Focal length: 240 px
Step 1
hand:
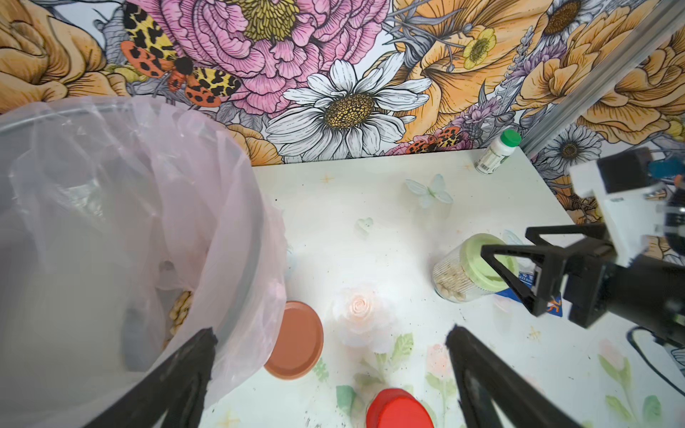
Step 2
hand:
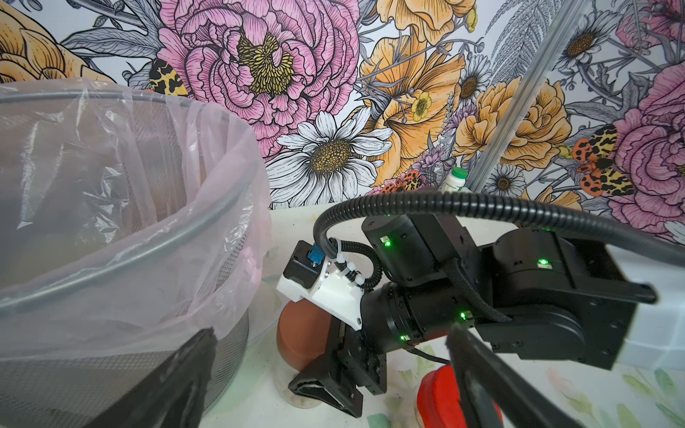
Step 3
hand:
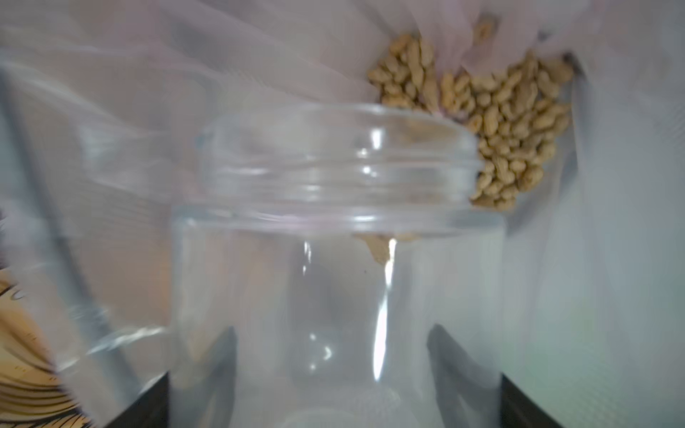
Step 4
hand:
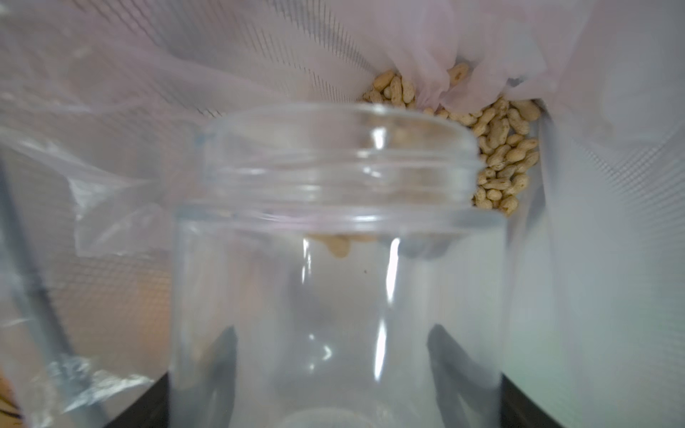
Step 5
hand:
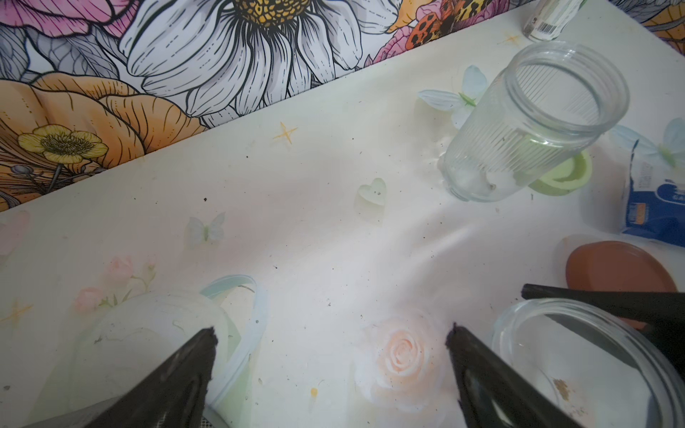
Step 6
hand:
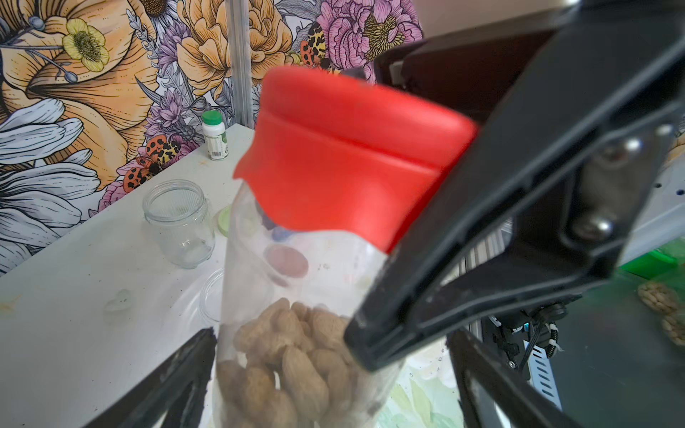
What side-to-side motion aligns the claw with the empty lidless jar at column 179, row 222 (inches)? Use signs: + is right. -8.5
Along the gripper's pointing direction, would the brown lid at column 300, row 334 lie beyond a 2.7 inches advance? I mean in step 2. yes
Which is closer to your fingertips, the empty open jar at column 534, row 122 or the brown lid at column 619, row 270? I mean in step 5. empty open jar
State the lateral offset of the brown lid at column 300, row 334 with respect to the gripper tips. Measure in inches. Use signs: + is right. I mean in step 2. -1.5
